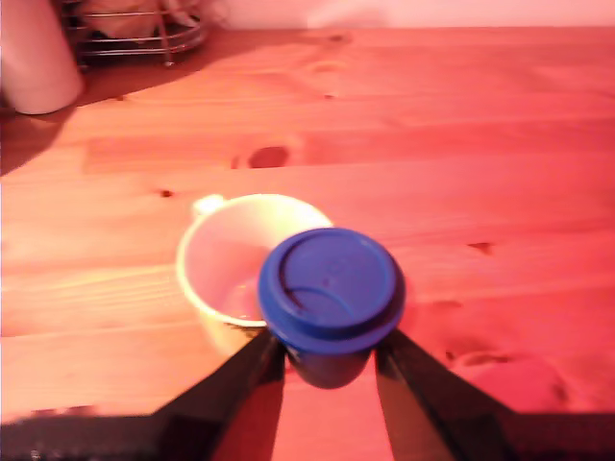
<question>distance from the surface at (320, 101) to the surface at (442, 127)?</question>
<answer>about 12.0 cm</answer>
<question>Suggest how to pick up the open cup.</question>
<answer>Grip its sides gently, keeping it upright.</answer>
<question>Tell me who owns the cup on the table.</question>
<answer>I can't tell who owns the cup from a photo.</answer>
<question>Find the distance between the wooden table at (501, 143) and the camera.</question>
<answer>about 40.3 cm</answer>
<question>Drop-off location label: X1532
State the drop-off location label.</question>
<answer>The drop-off location label is X1532.</answer>
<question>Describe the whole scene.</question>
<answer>A dark two-fingered gripper holds a small object with a blue top above a wooden surface with visible knots. A light-coloured open cup stands just behind it, and part of a wire basket and a pale cylindrical object show at the upper left. The whole picture has a strong red and pink tint.</answer>
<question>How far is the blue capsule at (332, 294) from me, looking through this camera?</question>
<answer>about 9.5 cm</answer>
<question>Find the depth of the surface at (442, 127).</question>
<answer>about 41.4 cm</answer>
